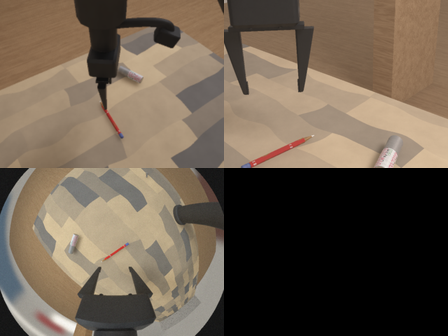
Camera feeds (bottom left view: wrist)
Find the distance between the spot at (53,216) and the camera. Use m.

0.207 meters

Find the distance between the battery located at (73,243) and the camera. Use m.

0.220 meters

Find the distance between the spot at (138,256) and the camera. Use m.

0.251 meters

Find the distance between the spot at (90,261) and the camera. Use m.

0.260 meters

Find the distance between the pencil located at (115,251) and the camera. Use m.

0.239 meters

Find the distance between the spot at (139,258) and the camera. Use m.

0.253 meters

